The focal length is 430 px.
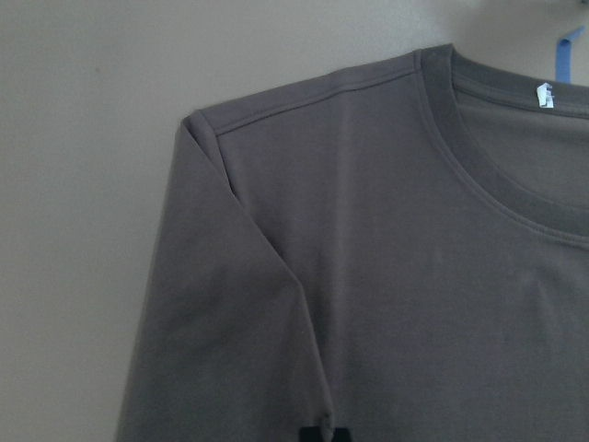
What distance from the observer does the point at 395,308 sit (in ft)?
0.75

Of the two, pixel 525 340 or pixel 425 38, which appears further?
pixel 425 38

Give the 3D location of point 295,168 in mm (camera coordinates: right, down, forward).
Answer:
(1, -31, 240)

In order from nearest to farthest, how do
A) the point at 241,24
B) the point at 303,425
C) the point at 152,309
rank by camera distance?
the point at 303,425 → the point at 152,309 → the point at 241,24

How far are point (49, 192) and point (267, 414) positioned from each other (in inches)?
6.22

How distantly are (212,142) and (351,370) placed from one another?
0.14m

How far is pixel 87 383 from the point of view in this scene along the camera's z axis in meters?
0.20

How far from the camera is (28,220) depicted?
0.718 feet

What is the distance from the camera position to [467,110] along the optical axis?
0.26m

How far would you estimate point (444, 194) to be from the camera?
0.25 m

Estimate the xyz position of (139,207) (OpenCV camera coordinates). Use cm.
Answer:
(-8.2, -0.8, 22.6)

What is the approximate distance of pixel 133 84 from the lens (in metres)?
0.24

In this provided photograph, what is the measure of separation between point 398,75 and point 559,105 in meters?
0.10

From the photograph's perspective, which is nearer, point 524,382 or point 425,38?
point 524,382

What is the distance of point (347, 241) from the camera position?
0.23 m

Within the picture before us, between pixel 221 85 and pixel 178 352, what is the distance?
148 mm

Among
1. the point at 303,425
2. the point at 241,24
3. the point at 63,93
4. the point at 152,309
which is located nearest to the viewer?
the point at 303,425

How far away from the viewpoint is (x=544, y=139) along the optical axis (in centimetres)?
26.0

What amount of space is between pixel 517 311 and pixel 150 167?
0.21m

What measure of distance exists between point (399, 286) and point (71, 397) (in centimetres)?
17.2

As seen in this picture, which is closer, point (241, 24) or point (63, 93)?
point (63, 93)

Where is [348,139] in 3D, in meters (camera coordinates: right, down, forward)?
(0.031, -0.048, 0.247)

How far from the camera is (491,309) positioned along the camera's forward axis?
0.764 feet
